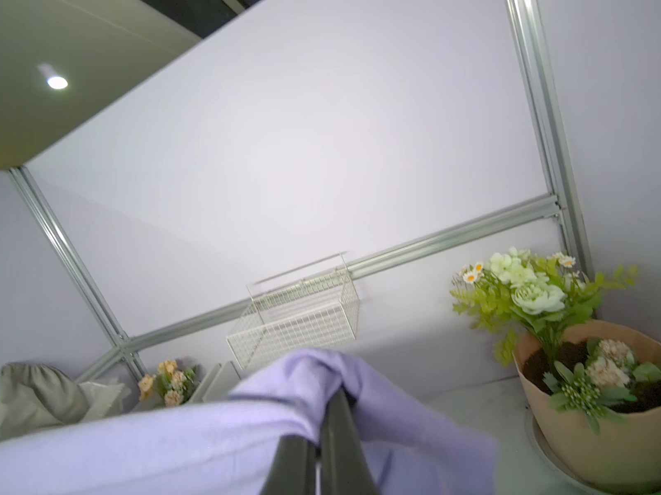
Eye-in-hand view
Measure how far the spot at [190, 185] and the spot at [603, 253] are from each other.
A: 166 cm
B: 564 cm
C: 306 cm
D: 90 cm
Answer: D
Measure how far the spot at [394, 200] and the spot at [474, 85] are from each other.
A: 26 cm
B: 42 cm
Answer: A
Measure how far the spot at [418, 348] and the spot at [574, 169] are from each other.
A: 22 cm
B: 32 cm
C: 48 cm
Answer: C
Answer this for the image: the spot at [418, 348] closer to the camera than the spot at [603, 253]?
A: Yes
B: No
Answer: B
